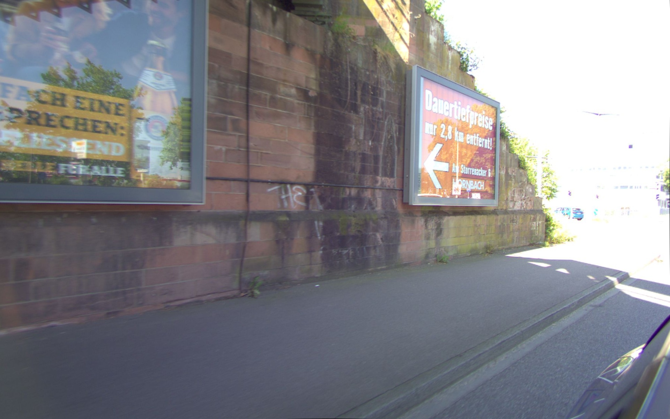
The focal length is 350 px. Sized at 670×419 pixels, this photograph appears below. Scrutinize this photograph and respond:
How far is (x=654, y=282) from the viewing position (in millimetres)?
6862

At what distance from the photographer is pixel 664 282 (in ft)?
22.9

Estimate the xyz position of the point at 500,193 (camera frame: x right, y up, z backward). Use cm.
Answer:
(512, 34, -1043)

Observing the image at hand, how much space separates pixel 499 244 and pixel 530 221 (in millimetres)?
2929

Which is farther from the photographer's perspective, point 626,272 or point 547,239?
point 547,239

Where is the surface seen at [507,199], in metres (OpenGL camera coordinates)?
(5.21, 0.18, -10.18)

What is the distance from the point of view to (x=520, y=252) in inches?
388

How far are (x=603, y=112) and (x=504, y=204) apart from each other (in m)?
32.1

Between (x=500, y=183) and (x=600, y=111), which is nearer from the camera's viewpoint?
(x=500, y=183)

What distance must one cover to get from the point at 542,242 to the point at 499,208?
3356 mm

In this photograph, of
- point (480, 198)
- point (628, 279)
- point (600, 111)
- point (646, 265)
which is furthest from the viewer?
point (480, 198)

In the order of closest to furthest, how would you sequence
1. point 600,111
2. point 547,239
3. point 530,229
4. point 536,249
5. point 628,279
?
point 628,279
point 536,249
point 530,229
point 547,239
point 600,111

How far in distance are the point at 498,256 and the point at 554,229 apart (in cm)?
565

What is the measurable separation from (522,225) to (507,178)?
211cm

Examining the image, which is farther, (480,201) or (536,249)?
(480,201)

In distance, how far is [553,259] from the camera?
896cm

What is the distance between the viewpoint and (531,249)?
10.7m

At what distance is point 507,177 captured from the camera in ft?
33.4

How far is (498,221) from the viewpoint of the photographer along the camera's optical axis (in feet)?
33.8

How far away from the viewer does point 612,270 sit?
760cm

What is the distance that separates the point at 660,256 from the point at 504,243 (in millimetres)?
4700

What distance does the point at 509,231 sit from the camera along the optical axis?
10.7m

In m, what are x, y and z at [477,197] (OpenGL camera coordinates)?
(23.47, 1.29, -55.23)
